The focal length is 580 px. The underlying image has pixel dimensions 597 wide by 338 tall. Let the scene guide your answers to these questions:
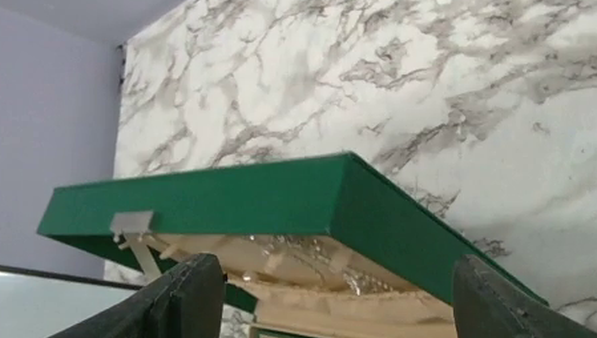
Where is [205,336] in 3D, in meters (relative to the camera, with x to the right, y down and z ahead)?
(-0.021, 0.038, 0.132)

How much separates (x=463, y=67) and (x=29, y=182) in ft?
1.946

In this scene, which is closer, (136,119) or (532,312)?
(532,312)

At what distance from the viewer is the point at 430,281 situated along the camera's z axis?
0.225 m

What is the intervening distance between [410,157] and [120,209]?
23.2 centimetres

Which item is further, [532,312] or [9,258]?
[9,258]

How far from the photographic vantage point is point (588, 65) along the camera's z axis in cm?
34.7

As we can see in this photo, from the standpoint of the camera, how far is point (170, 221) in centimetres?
24.1

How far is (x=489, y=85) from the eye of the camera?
1.301 ft

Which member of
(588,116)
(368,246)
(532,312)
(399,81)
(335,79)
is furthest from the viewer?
(335,79)

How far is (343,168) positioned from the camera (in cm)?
18.7

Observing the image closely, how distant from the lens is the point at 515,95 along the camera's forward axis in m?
0.380

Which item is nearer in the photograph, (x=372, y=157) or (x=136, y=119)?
(x=372, y=157)

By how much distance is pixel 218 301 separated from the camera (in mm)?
146

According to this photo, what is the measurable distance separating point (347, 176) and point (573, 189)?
0.213 metres

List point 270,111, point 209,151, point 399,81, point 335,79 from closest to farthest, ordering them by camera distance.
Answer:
point 399,81
point 335,79
point 270,111
point 209,151

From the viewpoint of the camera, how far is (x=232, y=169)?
22.6cm

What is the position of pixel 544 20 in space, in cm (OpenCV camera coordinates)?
(16.5, -10.0, 37.6)

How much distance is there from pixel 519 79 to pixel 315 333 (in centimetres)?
22.2

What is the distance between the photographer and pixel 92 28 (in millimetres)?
827

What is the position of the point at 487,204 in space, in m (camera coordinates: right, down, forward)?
(0.128, 0.024, 0.379)

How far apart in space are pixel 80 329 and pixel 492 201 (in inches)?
12.79

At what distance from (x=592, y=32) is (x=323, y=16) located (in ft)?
0.836
